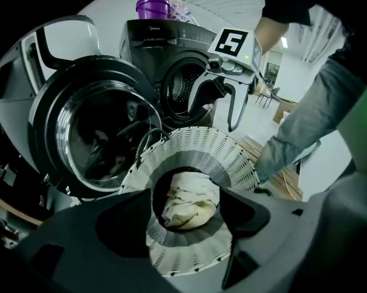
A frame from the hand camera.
In this picture, how far from the camera is the laundry basket located at column 197, row 148?
A. 423 millimeters
B. 266 millimeters

A

distance from point column 244, row 98 to the laundry basket located at column 197, row 148?
A. 312 millimeters
B. 481 millimeters
C. 742 millimeters

A

Estimate the depth separation of point column 202, row 110 relative to point column 181, row 139.
A. 160 millimeters
B. 92 millimeters
C. 278 millimeters
D. 53 millimeters

C

